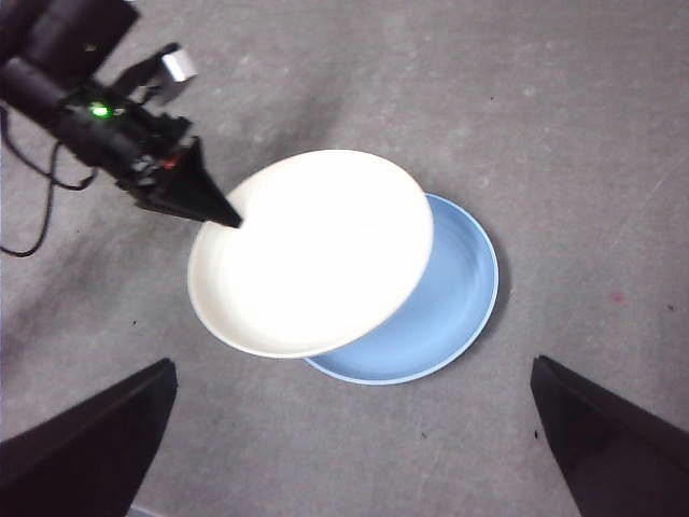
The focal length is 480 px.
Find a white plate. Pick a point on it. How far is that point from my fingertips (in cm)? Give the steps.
Where the fingertips would meet: pixel (357, 373), depth ≈ 12.3 cm
White plate: pixel (328, 252), depth ≈ 39.4 cm
Ahead = object depth - fingertip depth = 39.4 - 12.3 = 27.1 cm
Right of the fingertips ≈ -2.1 cm
Down from the fingertips ≈ -3.3 cm
Distance = √(ahead² + right² + down²) = √(27.1² + (-2.1)² + (-3.3)²) = 27.4 cm
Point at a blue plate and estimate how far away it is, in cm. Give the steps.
Location: (446, 312)
Edges: (365, 384), (480, 226)
Size in the image = √((480 - 365)² + (384 - 226)²) = 195 px
True size ≈ 17.2 cm
Depth = focal length · true size / size in the image = 480 · 17.2 / 195 = 42.3 cm
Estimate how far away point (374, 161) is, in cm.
39.1
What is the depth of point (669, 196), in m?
0.44
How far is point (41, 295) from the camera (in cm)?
54.7
